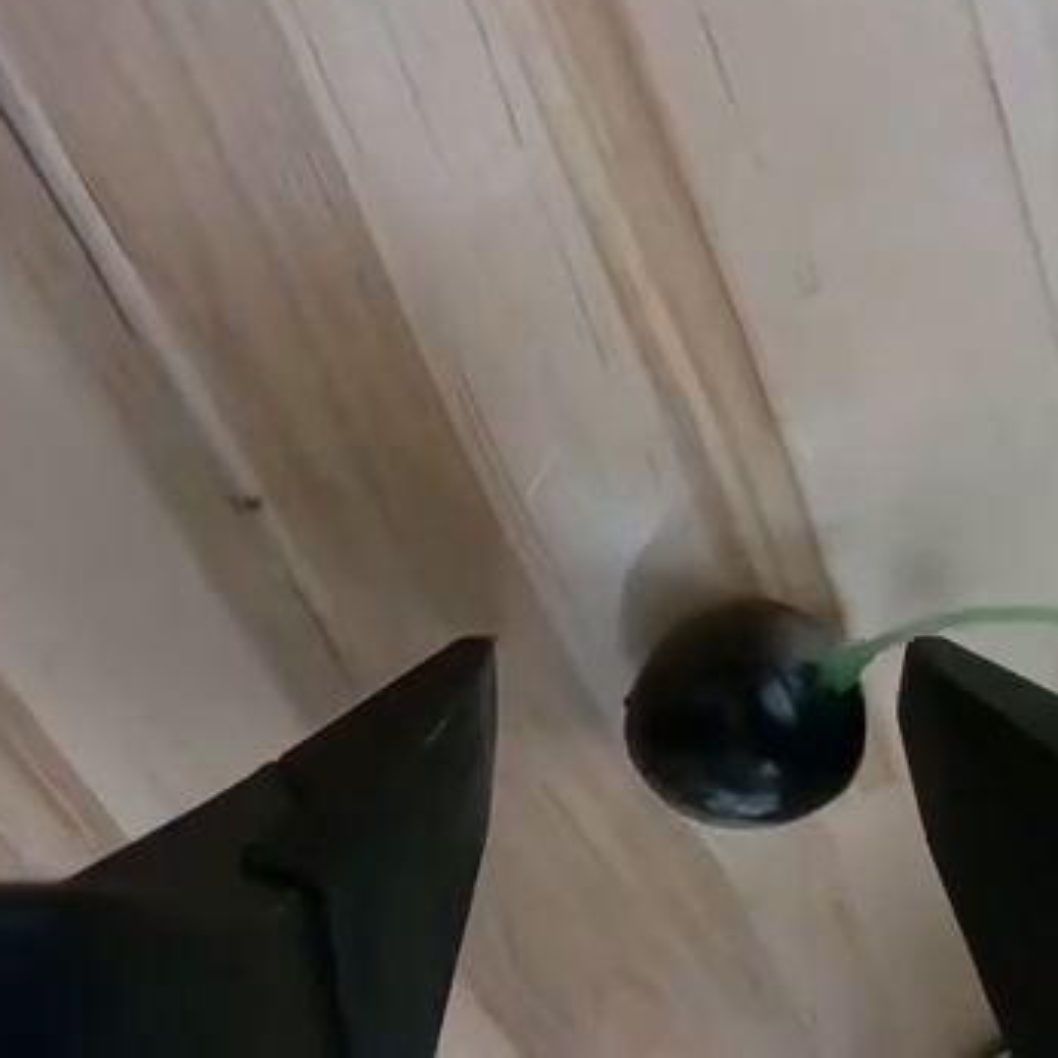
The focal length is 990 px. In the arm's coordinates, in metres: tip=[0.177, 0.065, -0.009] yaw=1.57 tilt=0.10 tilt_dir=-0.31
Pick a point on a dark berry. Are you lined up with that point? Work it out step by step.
Dark berry: pixel (747, 710)
Spot straight below the gripper: (719, 688)
Gap right in the picture ≈ 0.002 m
Gap up in the picture ≈ 0.002 m
Picture right, in the arm's axes = (cos(yaw), sin(yaw)) = (cos(1.57), sin(1.57)) = (0.001, 1.000)
Picture up, in the arm's axes = (-sin(yaw), cos(yaw)) = (-1.000, 0.001)
Move = gap right · picture right + gap up · picture up = 0.002 · (0.001, 1.000) + 0.002 · (-1.000, 0.001) = (-0.002, 0.002) m
Target = tip + move = (0.177, 0.065) + (-0.002, 0.002) = (0.175, 0.067) m
Distance to move = √((-0.002)² + 0.002²) = 0.003 m
Lined up (within 0.02 m)? 0.003 < 0.02, so yes
